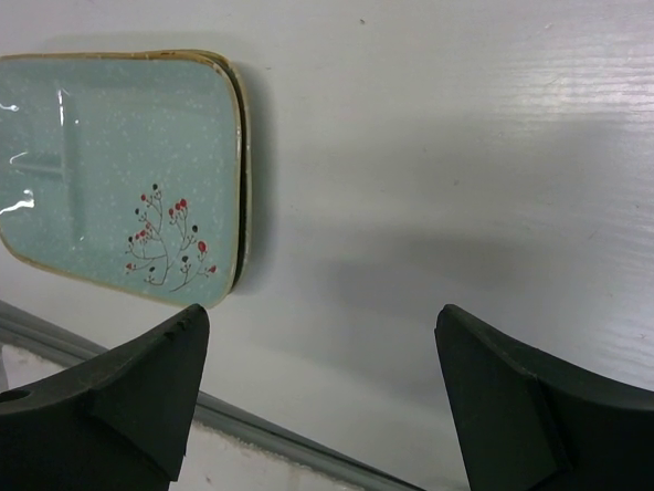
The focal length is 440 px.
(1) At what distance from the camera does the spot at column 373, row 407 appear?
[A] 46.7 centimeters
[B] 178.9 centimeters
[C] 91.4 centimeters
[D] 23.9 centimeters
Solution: D
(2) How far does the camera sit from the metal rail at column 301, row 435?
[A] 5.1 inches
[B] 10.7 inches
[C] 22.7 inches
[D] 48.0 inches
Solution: B
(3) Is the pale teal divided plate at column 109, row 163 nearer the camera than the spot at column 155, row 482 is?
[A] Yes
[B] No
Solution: B
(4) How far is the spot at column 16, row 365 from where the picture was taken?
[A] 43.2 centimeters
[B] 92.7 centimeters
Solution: A
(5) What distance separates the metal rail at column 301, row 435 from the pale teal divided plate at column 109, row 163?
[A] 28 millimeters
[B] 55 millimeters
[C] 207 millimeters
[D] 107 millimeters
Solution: C
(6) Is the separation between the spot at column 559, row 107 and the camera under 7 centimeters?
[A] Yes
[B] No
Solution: B
